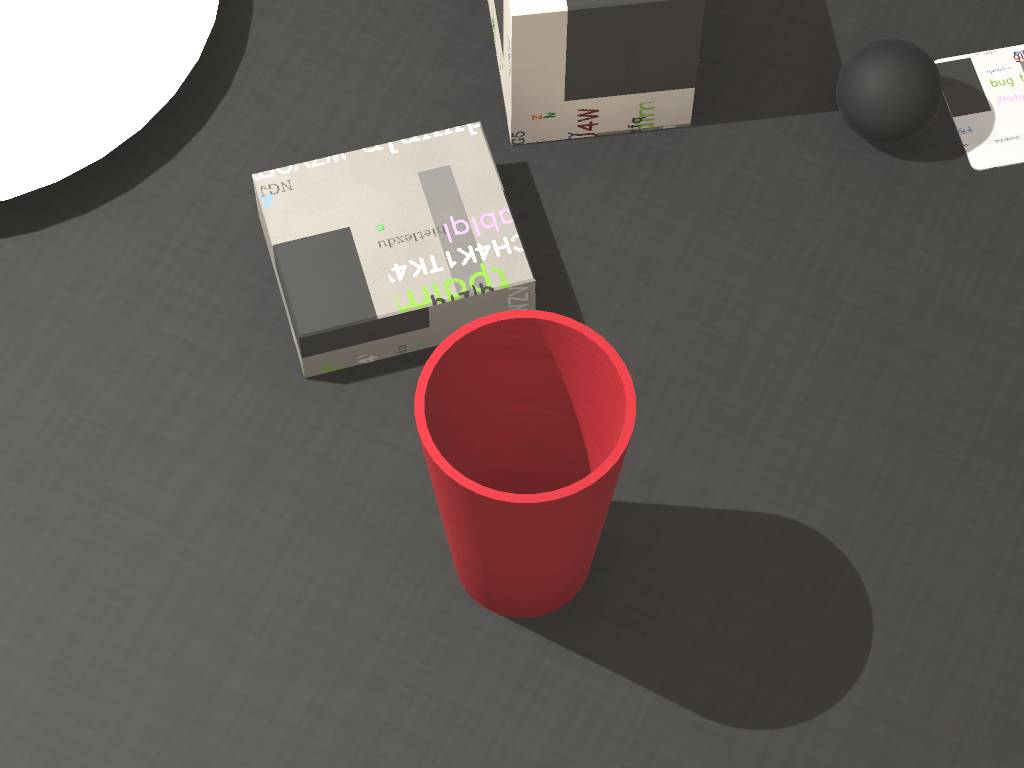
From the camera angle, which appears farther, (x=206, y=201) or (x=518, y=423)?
(x=206, y=201)

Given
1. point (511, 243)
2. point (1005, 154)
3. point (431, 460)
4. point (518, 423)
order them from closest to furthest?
point (431, 460)
point (518, 423)
point (511, 243)
point (1005, 154)

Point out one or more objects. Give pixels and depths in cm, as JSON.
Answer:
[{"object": "cup", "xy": [524, 438], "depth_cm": 75.5}]

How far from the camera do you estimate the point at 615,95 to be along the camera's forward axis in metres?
0.844

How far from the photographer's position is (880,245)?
841 mm

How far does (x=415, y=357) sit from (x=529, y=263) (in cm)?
5.5

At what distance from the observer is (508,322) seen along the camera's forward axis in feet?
2.301

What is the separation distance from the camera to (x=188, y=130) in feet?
2.843

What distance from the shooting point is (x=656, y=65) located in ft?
2.728

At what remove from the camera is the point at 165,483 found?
31.12 inches

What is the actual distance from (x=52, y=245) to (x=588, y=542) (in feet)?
0.819

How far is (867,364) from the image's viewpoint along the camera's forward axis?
816 mm

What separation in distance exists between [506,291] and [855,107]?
15.4 centimetres

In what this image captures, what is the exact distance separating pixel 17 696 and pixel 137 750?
0.046 metres

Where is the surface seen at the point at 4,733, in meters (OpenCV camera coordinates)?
(-0.168, 0.115, 0.744)

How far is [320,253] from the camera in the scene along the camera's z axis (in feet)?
2.637

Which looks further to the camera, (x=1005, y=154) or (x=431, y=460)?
(x=1005, y=154)

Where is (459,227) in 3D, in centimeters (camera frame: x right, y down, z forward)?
(-1.9, -5.6, 80.9)
